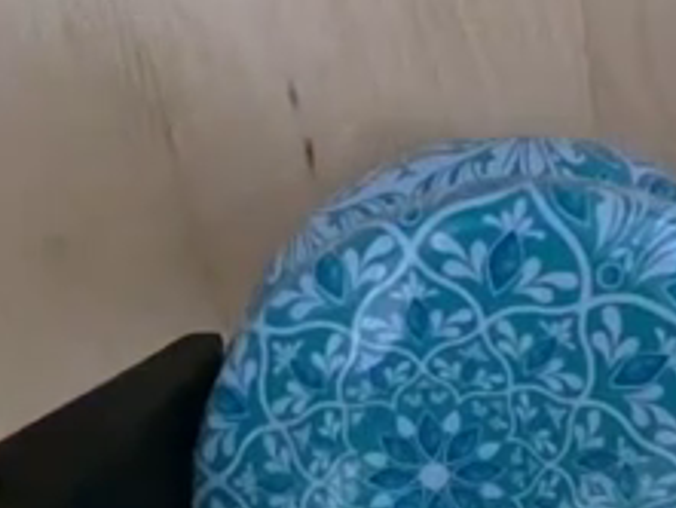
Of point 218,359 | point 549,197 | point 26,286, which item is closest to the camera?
point 549,197

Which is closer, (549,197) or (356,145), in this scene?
(549,197)

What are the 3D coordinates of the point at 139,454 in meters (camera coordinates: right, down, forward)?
(-0.016, 0.016, 0.082)

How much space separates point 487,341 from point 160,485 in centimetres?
3.1

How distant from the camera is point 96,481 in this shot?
0.075 meters

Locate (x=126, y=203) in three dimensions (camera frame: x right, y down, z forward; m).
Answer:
(-0.025, -0.006, 0.123)

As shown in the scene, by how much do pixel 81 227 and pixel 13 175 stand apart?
0.010 m

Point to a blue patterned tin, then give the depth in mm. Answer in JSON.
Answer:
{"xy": [536, 442], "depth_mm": 84}

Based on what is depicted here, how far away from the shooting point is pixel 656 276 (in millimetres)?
80

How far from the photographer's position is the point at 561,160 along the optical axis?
3.61 inches

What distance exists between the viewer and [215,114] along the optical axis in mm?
119

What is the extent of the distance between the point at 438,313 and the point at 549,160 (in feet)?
0.065

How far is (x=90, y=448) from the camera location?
79mm

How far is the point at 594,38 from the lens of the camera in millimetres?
112

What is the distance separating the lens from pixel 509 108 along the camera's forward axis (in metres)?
0.115

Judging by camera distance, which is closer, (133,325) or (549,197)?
(549,197)

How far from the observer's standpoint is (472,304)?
82 mm
